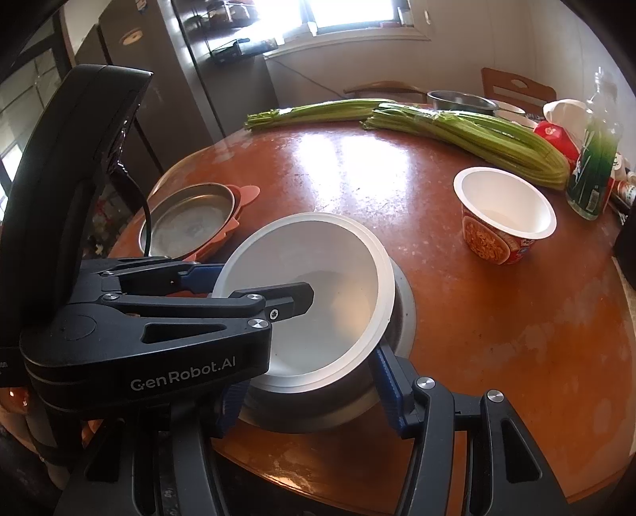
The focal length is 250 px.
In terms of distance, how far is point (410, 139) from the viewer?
37.6cm

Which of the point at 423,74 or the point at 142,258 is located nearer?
the point at 142,258

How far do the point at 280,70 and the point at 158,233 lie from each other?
53.60 inches

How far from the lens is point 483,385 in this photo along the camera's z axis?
0.419 feet

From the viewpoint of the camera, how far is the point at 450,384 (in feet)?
0.449

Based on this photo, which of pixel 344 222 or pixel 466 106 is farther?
pixel 466 106

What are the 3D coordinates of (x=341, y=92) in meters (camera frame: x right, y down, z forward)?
(0.156, -1.004, 1.103)

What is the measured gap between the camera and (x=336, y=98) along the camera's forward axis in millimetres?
1141

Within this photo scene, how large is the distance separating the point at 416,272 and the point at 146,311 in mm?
197

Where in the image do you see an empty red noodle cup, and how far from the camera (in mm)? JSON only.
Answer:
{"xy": [505, 214], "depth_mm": 204}

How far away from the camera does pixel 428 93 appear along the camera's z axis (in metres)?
0.396

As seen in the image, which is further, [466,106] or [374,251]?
[466,106]

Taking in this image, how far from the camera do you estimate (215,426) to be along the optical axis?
0.062 m

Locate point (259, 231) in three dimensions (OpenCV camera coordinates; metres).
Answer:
(-0.035, -0.026, 0.155)

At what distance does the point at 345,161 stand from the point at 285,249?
261mm

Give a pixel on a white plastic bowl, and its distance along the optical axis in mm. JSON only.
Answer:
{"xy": [318, 254], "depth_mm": 161}

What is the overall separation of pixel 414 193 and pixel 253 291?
0.800 feet

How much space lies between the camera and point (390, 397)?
0.251 feet

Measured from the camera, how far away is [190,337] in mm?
60

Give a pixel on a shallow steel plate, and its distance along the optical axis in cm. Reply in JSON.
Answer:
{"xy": [187, 222], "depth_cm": 29.5}

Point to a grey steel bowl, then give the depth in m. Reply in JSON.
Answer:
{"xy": [406, 314], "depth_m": 0.133}
